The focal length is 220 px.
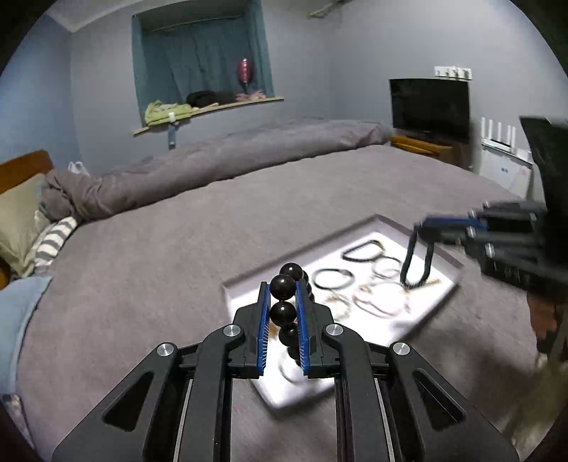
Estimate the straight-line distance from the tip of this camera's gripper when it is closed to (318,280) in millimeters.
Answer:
186

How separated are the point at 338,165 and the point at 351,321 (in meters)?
0.628

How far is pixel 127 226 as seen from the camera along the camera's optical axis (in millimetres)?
576

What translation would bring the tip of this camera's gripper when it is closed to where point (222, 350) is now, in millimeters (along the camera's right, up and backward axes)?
(-21, -6, 63)

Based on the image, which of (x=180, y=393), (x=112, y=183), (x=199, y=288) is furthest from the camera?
(x=112, y=183)

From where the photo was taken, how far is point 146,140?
167.7 centimetres

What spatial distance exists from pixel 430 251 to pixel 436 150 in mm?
1385

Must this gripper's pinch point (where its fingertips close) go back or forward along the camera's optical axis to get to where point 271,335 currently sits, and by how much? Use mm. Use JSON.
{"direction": "forward", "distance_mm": 112}

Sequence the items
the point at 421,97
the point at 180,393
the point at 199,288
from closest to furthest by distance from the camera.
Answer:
the point at 180,393
the point at 199,288
the point at 421,97

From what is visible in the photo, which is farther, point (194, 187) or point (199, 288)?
point (194, 187)

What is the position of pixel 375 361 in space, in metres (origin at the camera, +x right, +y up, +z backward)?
(0.034, -0.047, -0.067)

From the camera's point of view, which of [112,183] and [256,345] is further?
[112,183]

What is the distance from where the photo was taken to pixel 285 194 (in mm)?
590

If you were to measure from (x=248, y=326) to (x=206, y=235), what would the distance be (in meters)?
0.417

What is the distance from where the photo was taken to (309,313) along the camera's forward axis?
9.1 cm

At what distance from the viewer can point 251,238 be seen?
1.425ft

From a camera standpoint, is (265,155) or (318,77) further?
(318,77)

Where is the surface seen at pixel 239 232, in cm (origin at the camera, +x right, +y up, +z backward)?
(-9.4, 0.7, -45.9)

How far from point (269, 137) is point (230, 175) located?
259mm

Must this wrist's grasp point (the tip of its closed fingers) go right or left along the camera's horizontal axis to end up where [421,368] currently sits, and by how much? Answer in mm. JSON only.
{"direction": "right", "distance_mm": 47}

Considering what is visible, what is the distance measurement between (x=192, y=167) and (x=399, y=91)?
1.619m

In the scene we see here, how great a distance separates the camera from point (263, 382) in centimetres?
19.1

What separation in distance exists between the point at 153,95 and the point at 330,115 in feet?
6.853

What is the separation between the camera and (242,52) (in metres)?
1.980

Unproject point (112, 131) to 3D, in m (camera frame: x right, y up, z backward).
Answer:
(-1.673, 1.012, -1.460)

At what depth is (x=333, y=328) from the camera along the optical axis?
7.9cm

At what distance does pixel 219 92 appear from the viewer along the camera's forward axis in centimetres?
202.8
